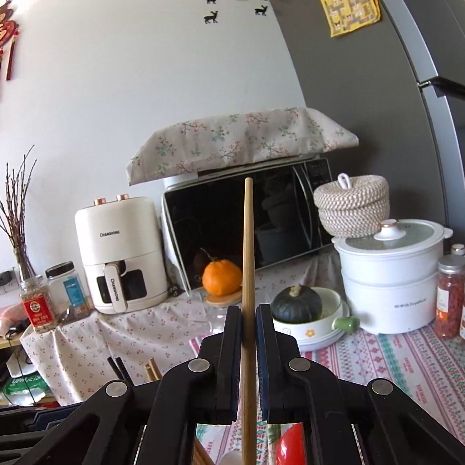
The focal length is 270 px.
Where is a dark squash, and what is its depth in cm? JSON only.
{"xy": [298, 304], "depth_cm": 49.1}
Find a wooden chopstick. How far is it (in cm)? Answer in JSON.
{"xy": [248, 286], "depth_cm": 13.2}
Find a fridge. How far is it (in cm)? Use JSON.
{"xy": [415, 83], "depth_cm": 49.9}
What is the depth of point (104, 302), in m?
0.615
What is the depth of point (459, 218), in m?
0.513
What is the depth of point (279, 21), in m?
0.912
